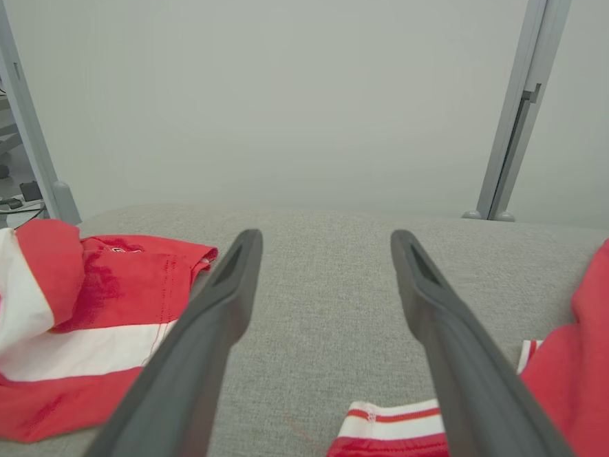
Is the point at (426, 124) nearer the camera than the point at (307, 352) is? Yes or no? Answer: no
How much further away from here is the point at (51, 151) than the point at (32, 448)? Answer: That's about 0.619 m.
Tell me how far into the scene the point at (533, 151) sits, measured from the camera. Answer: The camera is 0.609 m from the point at (533, 151).
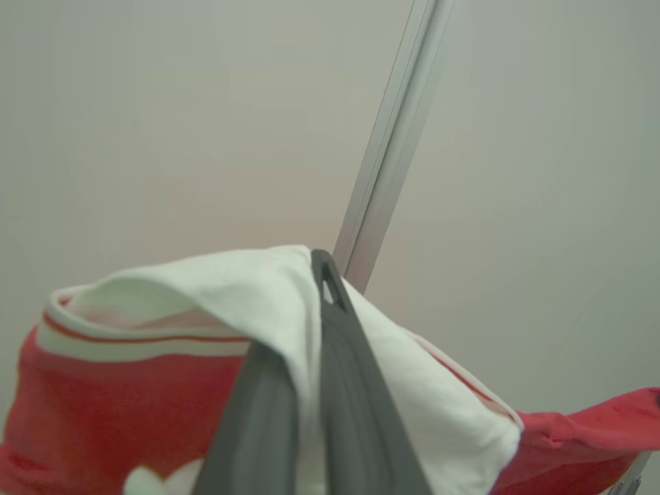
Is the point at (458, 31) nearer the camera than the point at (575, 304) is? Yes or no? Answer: yes
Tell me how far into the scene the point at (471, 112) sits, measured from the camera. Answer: The camera is 0.466 m from the point at (471, 112).
